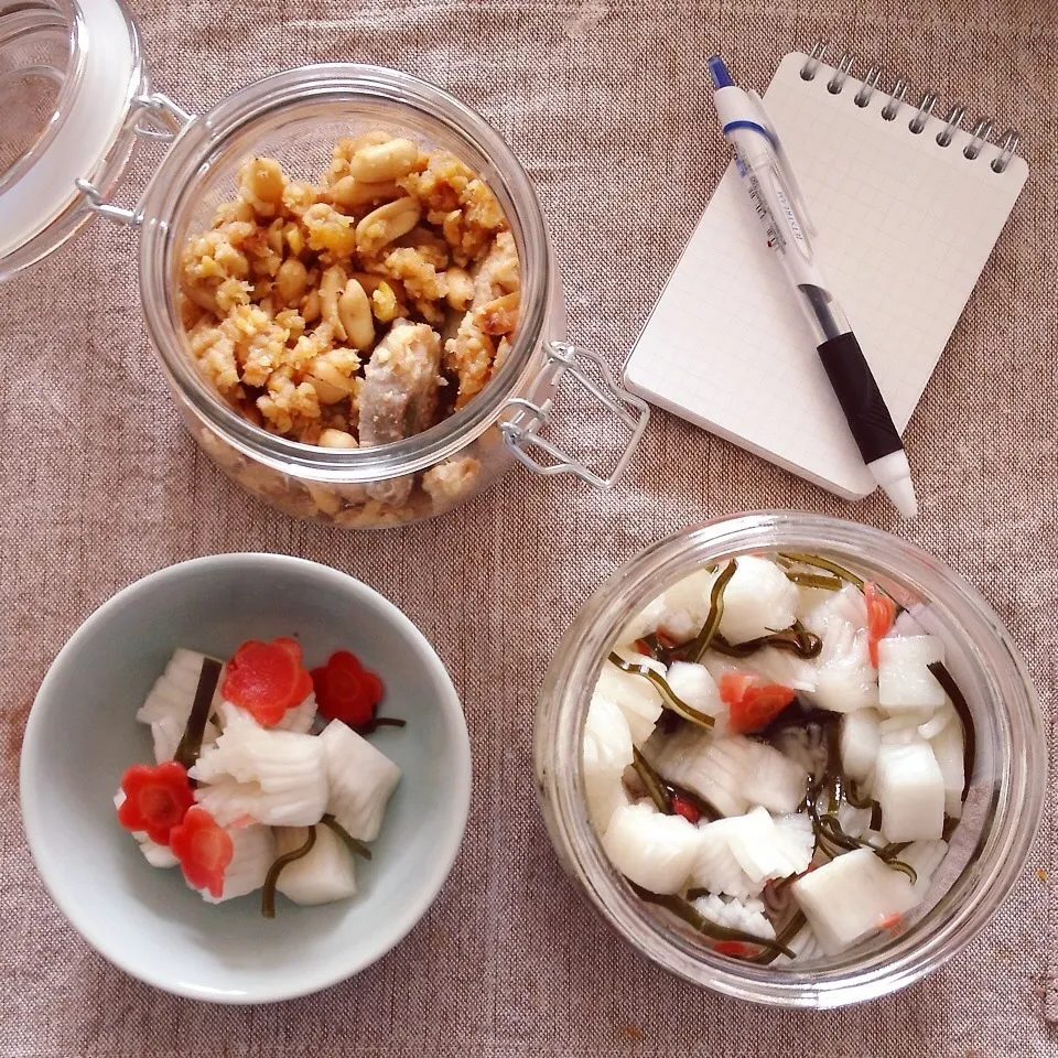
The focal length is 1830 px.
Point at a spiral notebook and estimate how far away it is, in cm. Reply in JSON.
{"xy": [868, 250], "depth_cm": 50.9}
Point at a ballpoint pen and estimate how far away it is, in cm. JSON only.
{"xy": [811, 283], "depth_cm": 50.2}
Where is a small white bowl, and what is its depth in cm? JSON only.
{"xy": [114, 740], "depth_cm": 48.2}
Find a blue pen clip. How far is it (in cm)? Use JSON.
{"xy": [783, 163], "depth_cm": 50.7}
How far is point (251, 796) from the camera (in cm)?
45.4
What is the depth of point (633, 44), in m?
0.515
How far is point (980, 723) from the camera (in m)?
0.447
